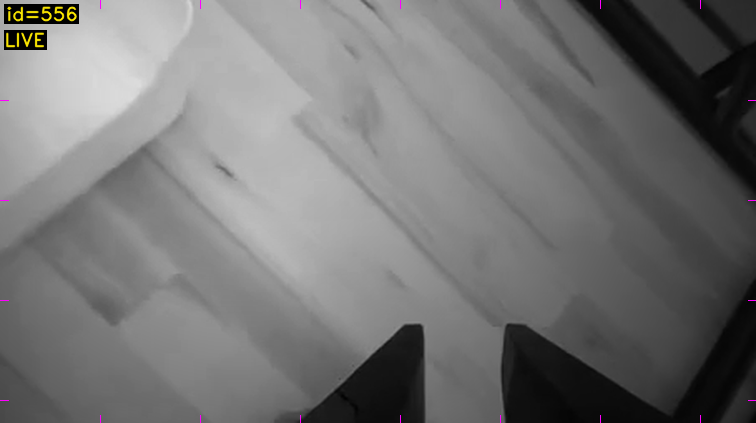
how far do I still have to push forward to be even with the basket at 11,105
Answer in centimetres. Around 20.8 centimetres
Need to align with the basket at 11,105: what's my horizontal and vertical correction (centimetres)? Left 23.1 centimetres and up 3.0 centimetres
